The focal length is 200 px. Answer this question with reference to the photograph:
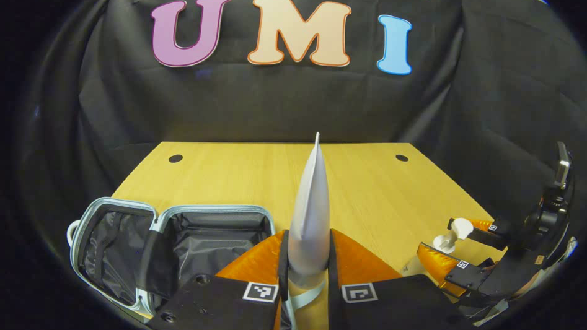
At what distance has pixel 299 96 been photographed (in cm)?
64.7

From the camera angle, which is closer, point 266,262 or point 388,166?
point 266,262

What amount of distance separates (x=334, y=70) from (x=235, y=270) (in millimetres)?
685

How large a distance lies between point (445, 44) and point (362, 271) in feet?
3.35

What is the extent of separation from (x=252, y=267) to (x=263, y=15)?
0.69 m

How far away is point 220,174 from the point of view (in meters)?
0.56

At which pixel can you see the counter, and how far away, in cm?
[262, 176], 56.1 cm

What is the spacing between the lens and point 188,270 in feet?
0.93

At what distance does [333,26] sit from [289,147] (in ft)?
1.69

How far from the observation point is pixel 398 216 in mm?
425

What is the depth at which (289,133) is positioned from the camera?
741mm

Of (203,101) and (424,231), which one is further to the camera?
(203,101)

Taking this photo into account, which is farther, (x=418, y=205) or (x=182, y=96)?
(x=182, y=96)

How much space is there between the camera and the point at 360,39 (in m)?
0.53

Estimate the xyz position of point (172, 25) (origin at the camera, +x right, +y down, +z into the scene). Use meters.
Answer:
(-0.431, -0.508, 0.404)

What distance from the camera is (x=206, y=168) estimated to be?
0.57 m

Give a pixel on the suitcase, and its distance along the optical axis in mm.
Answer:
(176, 244), 319 mm

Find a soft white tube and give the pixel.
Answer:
[310, 207]

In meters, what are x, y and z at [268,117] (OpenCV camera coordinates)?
(-0.091, -0.190, 0.690)

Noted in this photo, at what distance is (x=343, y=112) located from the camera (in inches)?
27.83
